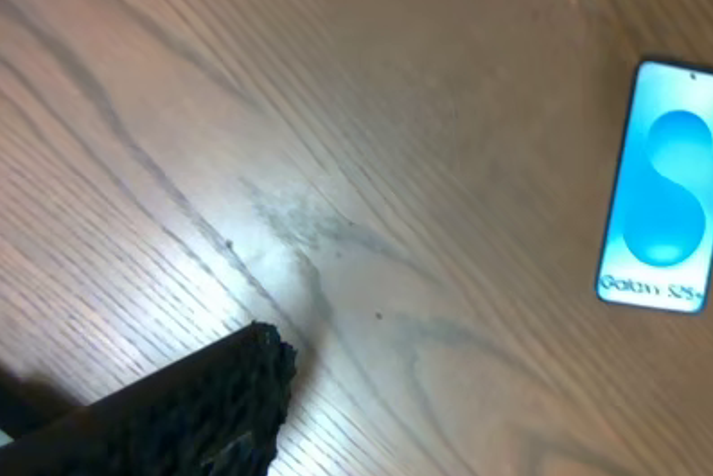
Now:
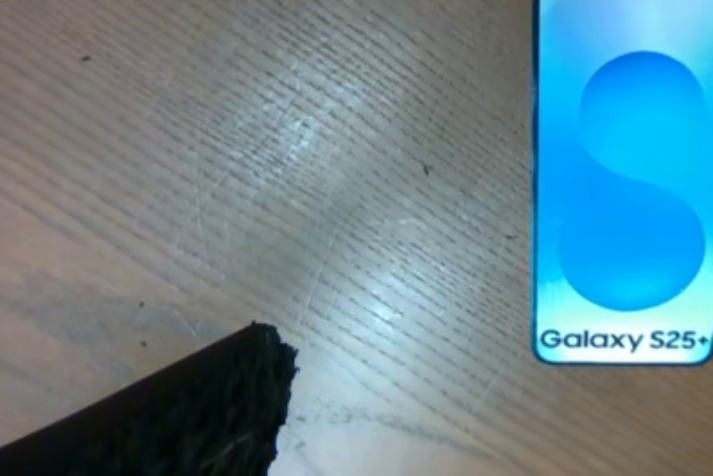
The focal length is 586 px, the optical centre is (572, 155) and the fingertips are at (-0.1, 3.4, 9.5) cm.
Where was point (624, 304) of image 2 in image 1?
[655, 261]
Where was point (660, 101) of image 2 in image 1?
[690, 139]
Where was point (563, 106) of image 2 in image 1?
[640, 133]
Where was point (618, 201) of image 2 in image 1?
[661, 193]
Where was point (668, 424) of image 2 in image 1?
[667, 366]
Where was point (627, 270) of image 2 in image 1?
[660, 238]
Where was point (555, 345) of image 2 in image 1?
[609, 287]
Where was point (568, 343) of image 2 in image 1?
[617, 287]
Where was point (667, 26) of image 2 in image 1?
[697, 100]
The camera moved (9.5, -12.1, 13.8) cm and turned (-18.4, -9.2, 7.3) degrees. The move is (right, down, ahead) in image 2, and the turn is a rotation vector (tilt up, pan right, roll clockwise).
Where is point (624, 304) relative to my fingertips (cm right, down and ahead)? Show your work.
Match in image 1: (655, 261)
Lens distortion: small
Corrected for the turn = (655, 261) rotated by (18.4, 9.2, -7.3) degrees = (755, 54)
Disparity in y = 54 − 304 = -250 px
Pixels from centre = 54 − 155 = -101 px
Depth = (focal length × move down − pixels from centre × move ahead) ÷ disparity = (586 × (-12.1) − (-101) × 13.8) ÷ (-250) = (-7090.6 − (-1393.8)) ÷ (-250) = -5696.8 ÷ (-250) = 22.8 cm
Right of the camera = (x − centre x) × depth ÷ focal length = (624 − 572) × 22.8 ÷ 586 = 2.0 cm
Down from the camera = (y − centre y) × depth ÷ focal length = (304 − 155) × 22.8 ÷ 586 = 5.8 cm
From the fingertips = (right, down, depth) − fingertips = (2.0, 5.8, 22.8) − (-0.1, 3.4, 9.5) = (2.1, 2.4, 13.3) cm
Would closing now pinch that exact spot? no
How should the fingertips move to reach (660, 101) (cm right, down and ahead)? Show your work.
Match in image 1: (690, 139)
Lens distortion: small
Corrected for the turn = (690, 139) rotated by (18.4, 9.2, -7.3) degrees = (788, -87)
Disparity in y = -87 − 101 = -188 px
Pixels from centre = -87 − 155 = -242 px
Depth = (focal length × move down − pixels from centre × move ahead) ÷ disparity = (586 × (-12.1) − (-242) × 13.8) ÷ (-188) = (-7090.6 − (-3339.6)) ÷ (-188) = -3751 ÷ (-188) = 20.0 cm
Right of the camera = (x − centre x) × depth ÷ focal length = (660 − 572) × 20.0 ÷ 586 = 3.0 cm
Down from the camera = (y − centre y) × depth ÷ focal length = (101 − 155) × 20.0 ÷ 586 = -1.8 cm
From the fingertips = (right, down, depth) − fingertips = (3.0, -1.8, 20.0) − (-0.1, 3.4, 9.5) = (3.1, -5.2, 10.5) cm
Would closing now pinch that exact spot? no
